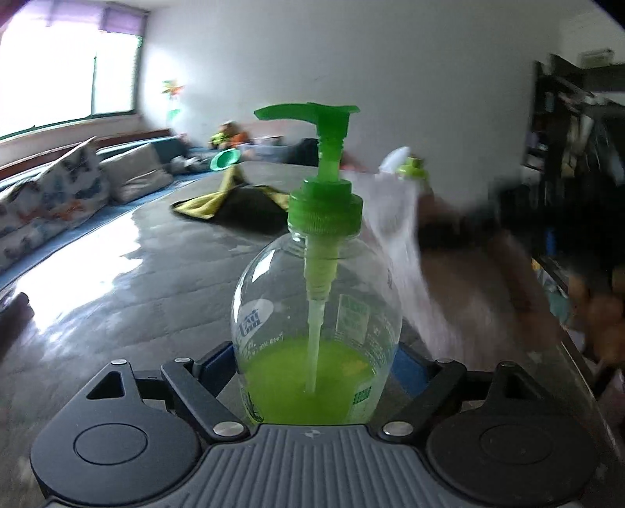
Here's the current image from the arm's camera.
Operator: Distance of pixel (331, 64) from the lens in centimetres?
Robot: Pixel (331, 64) is at a depth of 212.3 cm.
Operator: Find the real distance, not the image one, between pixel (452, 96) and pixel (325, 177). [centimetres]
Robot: Between pixel (452, 96) and pixel (325, 177), the distance is 283.7 cm.
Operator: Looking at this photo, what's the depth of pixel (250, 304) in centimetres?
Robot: The distance between the camera and pixel (250, 304) comes out to 10.8 cm.
